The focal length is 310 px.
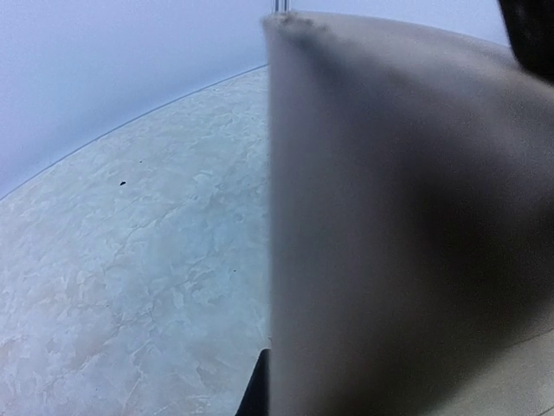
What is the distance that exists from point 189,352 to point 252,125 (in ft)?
0.992

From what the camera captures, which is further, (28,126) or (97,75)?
(97,75)

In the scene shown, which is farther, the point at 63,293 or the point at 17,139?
the point at 17,139

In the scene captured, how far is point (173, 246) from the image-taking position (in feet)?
0.785

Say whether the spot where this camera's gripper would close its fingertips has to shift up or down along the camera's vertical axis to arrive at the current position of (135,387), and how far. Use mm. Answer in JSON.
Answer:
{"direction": "down", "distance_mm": 59}

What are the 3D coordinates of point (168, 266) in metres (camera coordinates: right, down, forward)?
(-0.085, 0.045, 0.225)

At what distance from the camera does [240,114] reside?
1.388 ft

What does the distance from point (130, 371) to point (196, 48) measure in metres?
0.527

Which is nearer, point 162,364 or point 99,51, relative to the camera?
point 162,364

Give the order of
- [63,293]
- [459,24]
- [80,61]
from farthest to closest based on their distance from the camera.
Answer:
[459,24] → [80,61] → [63,293]

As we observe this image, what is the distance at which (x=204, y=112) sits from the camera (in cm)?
43.0

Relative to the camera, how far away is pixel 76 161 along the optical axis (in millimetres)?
334

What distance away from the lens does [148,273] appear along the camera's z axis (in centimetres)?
21.8

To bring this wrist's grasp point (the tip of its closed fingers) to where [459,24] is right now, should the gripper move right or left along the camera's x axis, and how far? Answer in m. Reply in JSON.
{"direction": "right", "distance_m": 0.335}

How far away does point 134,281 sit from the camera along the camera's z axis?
21.2cm

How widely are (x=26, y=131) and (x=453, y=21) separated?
72.2 centimetres

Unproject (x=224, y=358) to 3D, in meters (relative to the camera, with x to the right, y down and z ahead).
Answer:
(-0.033, 0.093, 0.173)

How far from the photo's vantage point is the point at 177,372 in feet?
0.536

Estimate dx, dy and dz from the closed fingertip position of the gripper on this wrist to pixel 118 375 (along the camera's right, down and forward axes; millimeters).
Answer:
(-103, 55, 62)

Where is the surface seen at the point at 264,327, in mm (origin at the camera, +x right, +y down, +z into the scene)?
(-9, 78, 192)

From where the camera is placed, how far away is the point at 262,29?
612 millimetres

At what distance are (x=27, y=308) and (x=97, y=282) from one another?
0.071 metres

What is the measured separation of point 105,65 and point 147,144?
159 millimetres

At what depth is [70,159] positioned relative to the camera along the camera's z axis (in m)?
0.340

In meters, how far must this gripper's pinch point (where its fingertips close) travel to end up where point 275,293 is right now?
0.119

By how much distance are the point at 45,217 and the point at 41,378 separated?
7.02 inches

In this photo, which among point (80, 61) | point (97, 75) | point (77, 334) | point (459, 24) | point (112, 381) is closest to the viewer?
point (112, 381)
